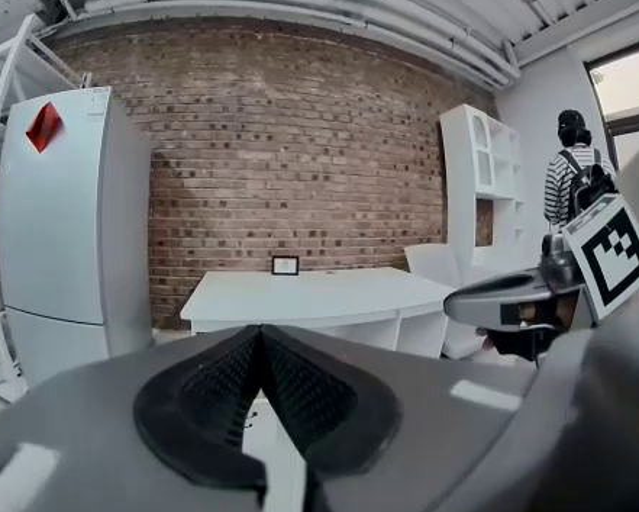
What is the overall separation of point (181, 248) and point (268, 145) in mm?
823

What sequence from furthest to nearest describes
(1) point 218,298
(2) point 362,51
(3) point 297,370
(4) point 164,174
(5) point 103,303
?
(2) point 362,51
(4) point 164,174
(1) point 218,298
(5) point 103,303
(3) point 297,370

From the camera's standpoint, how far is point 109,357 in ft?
1.791

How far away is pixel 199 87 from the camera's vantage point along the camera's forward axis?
967 mm

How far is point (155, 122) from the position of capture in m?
0.907

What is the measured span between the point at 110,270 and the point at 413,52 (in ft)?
9.105

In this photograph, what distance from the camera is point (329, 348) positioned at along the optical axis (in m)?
0.094

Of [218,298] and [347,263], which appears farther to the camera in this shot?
[347,263]

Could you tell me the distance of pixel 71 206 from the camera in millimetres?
408

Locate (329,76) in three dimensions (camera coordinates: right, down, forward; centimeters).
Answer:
(14.1, -126.3, 128.2)

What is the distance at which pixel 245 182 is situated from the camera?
1183mm

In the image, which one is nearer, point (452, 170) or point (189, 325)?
point (189, 325)

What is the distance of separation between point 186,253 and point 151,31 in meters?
1.636

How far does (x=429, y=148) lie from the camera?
67.48 inches

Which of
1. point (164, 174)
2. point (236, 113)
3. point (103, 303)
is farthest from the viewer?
point (236, 113)

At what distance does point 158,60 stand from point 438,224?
2.460m

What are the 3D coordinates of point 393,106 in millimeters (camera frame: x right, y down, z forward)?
(644, -1141, 1520)

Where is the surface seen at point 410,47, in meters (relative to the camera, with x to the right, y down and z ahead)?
(0.959, -1.803, 1.473)

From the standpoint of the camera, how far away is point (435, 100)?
1704mm

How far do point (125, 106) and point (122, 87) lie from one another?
0.157 meters

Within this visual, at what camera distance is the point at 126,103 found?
2.628 ft

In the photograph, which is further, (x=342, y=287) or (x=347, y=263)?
(x=347, y=263)

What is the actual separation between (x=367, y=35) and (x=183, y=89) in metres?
1.591
